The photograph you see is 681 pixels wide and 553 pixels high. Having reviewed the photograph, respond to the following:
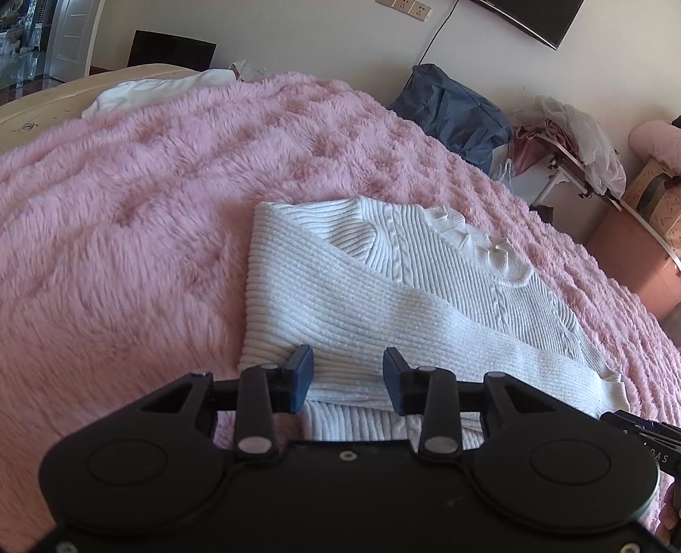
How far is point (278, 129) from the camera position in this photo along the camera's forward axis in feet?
1.02

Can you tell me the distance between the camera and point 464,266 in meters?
0.29

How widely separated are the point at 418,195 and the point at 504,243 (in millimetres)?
125

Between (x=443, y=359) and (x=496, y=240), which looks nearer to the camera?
(x=443, y=359)

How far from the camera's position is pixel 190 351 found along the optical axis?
0.423ft

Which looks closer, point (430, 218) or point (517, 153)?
point (430, 218)

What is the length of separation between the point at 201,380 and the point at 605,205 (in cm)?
189.8

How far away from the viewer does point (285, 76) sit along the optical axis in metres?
0.47

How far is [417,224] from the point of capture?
30.4 centimetres

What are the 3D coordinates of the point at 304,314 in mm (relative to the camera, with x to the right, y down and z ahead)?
(-24, 20, 161)

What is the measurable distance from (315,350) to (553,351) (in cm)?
25.2

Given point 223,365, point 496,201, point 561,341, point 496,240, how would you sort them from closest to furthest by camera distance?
point 223,365 < point 561,341 < point 496,240 < point 496,201

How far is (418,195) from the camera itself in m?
0.37

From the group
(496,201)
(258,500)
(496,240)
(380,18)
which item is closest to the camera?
(258,500)

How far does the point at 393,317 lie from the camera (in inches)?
7.25

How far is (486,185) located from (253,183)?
539 millimetres

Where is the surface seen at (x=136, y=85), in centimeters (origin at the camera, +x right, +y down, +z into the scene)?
(-39.1, -34.8, 39.9)

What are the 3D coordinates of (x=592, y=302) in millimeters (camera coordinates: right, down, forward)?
(395, 43, 407)

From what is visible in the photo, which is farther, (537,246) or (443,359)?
(537,246)

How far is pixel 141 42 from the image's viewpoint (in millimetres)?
1210

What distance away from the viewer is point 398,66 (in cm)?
126.8

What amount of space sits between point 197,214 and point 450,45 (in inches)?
60.44

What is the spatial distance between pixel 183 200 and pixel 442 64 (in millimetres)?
1506
